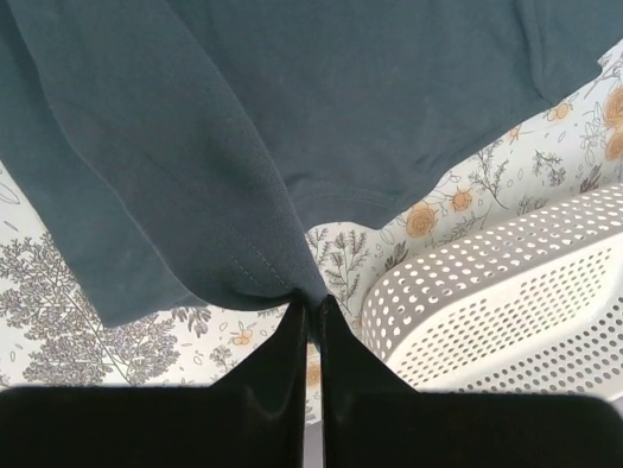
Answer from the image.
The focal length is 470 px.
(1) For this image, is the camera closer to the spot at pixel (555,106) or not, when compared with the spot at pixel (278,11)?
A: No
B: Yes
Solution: A
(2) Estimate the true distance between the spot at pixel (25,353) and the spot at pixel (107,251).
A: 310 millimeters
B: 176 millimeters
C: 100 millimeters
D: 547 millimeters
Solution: C
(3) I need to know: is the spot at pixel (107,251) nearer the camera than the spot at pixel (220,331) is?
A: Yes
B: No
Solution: A
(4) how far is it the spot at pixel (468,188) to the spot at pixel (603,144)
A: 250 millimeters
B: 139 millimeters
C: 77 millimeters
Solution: B
